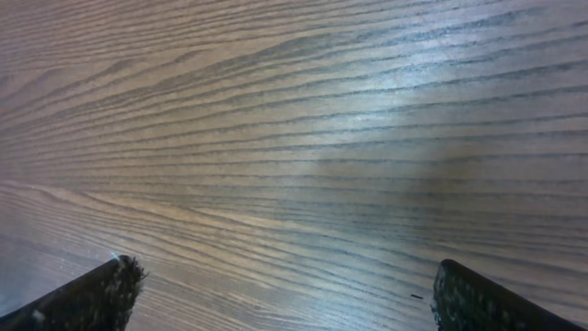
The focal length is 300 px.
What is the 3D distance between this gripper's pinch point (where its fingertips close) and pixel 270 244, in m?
0.124

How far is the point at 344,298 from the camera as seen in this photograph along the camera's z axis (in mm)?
199

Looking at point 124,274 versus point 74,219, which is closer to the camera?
point 124,274

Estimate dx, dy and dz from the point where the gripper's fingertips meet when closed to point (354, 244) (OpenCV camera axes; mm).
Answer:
(40, 16, 95)

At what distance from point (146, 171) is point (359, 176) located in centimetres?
18.2

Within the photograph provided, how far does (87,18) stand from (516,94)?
320 millimetres

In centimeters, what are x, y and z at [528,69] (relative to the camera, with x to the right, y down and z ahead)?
(11.3, -4.5, 14.1)

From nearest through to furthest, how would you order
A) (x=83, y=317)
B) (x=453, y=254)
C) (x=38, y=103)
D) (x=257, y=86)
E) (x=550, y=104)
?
(x=83, y=317) < (x=550, y=104) < (x=453, y=254) < (x=257, y=86) < (x=38, y=103)

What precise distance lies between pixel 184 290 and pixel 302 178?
0.513 ft

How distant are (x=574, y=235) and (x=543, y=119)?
2.31 inches

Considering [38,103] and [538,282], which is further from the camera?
[38,103]

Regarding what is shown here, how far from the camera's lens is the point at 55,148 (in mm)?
304

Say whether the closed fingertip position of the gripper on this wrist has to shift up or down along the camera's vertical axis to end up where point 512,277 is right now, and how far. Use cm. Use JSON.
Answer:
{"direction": "down", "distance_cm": 2.5}

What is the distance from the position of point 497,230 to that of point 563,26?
0.330ft

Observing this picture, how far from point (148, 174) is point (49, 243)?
0.637ft

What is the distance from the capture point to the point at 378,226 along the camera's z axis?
18.2 cm

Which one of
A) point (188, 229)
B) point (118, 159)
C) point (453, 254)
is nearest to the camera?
point (453, 254)

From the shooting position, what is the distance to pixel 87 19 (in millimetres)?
255

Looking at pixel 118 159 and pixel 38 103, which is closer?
pixel 118 159

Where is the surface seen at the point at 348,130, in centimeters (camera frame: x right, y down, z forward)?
(3.4, -2.0, 18.0)

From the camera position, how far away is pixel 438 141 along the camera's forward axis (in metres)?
0.161

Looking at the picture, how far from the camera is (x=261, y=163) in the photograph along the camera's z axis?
20.8 centimetres

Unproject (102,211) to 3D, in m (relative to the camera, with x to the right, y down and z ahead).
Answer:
(-0.185, 0.046, 0.289)

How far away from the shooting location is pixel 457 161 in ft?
0.521

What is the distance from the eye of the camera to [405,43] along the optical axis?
0.160 meters

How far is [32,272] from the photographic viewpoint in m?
0.364

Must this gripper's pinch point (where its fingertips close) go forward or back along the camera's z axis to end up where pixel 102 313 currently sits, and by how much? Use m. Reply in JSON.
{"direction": "back", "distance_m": 0.020}
